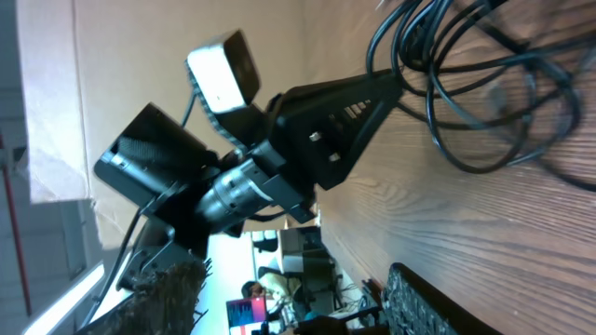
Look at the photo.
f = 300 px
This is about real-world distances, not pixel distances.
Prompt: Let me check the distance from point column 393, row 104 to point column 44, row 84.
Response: Around 41.6 inches

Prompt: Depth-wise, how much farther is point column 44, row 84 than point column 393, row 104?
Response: Around 26.4 inches

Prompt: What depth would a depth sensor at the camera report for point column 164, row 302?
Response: Around 2.7 inches

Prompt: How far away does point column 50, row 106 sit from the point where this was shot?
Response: Around 34.4 inches

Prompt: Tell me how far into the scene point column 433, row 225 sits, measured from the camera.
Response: Around 14.6 inches

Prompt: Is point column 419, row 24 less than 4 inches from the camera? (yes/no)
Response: No

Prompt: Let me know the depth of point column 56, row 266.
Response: Around 158.7 inches

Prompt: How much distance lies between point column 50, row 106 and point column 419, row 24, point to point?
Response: Around 41.3 inches

